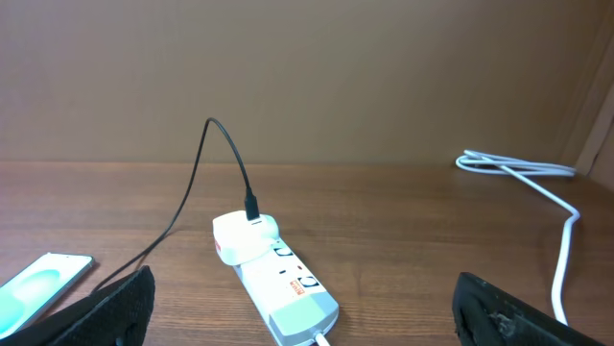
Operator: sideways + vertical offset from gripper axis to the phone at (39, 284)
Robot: Left by 28.4 centimeters / down by 17.5 centimeters.
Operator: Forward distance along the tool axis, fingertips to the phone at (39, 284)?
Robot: Roughly 17.6 centimeters.
